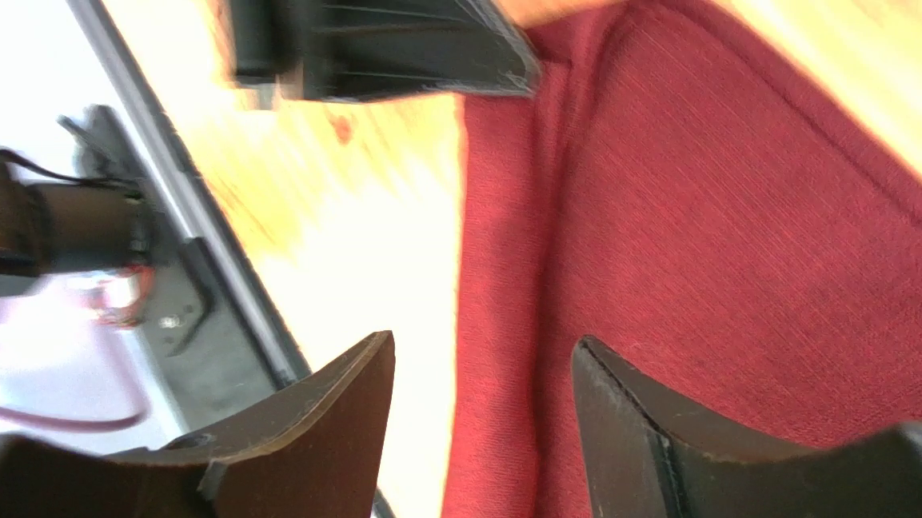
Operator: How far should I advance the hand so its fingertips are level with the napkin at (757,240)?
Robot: approximately 4.9cm
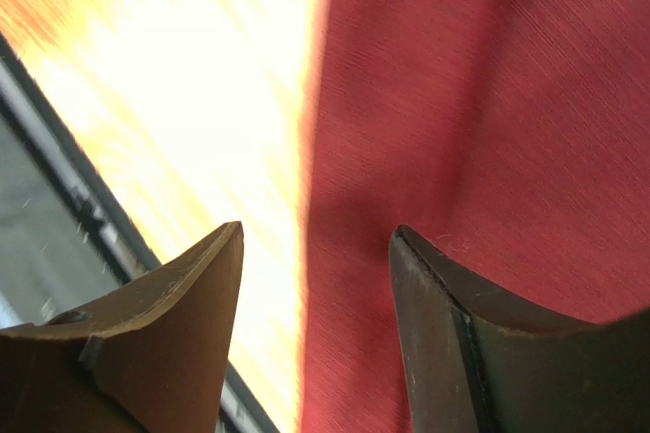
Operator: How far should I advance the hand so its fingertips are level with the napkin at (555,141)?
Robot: approximately 2.4cm
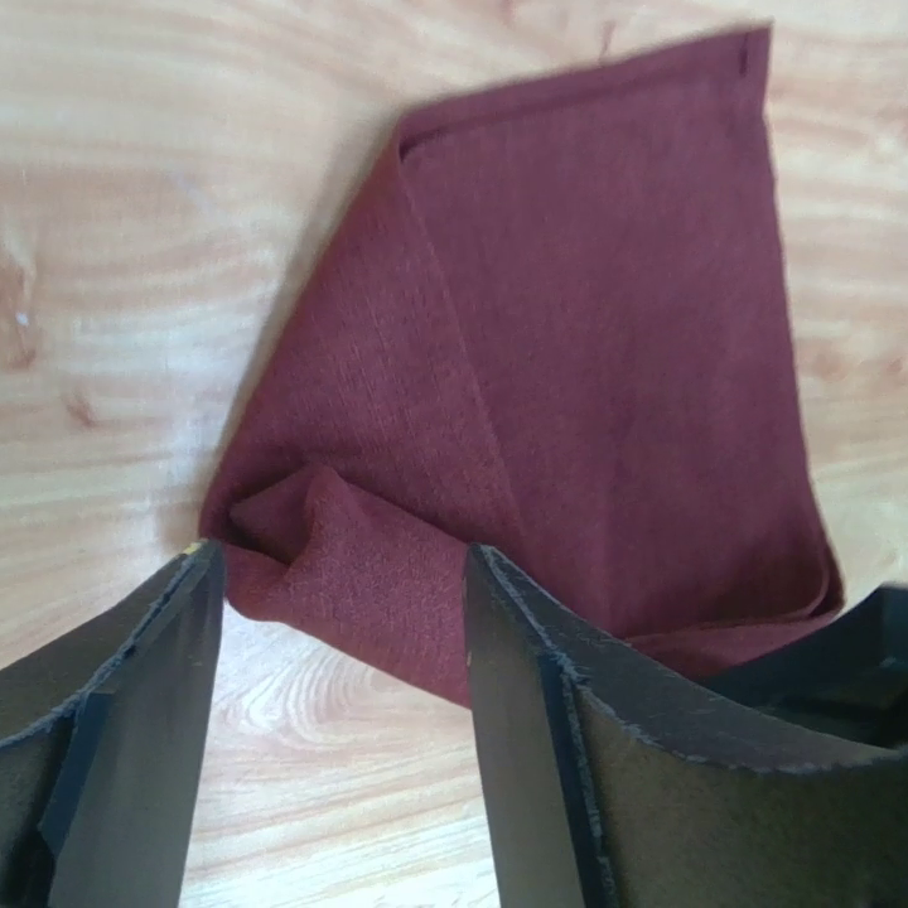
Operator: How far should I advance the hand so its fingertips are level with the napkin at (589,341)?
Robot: approximately 12.8cm
